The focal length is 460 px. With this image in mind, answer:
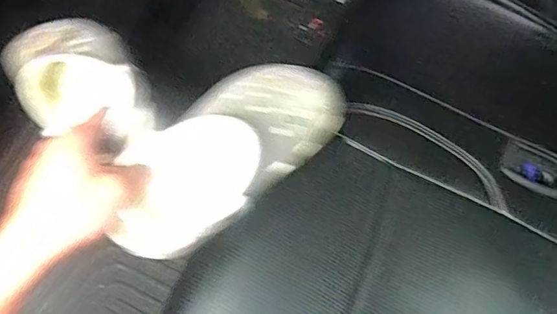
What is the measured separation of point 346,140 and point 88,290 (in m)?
0.562

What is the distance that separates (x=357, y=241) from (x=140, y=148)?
280 millimetres

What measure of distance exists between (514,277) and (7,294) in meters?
0.516

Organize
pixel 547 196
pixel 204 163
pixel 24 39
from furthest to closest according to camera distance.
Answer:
pixel 547 196 > pixel 24 39 > pixel 204 163

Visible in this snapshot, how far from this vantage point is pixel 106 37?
521 mm

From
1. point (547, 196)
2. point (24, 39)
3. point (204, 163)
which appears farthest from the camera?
point (547, 196)

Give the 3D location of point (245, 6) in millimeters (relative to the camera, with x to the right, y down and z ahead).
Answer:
(-81, -370, 1147)

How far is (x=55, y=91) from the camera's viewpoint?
1.720 ft

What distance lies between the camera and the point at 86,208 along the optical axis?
0.351 m

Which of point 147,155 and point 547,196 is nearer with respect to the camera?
point 147,155

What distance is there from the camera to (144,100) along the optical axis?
0.425 meters

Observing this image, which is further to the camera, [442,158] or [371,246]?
[442,158]

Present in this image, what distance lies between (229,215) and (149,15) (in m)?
0.504

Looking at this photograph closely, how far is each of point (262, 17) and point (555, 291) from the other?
876 mm

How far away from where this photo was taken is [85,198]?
35.2 centimetres

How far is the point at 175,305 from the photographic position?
1.735 ft

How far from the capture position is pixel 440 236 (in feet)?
1.833

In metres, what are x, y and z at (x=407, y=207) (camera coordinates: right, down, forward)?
(0.156, 0.061, 0.561)

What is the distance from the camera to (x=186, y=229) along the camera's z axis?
15.62 inches

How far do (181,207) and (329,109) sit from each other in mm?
171

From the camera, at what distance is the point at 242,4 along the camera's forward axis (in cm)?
114.7

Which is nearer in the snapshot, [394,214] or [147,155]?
[147,155]

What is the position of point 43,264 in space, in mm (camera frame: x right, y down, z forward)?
(-169, 77, 335)
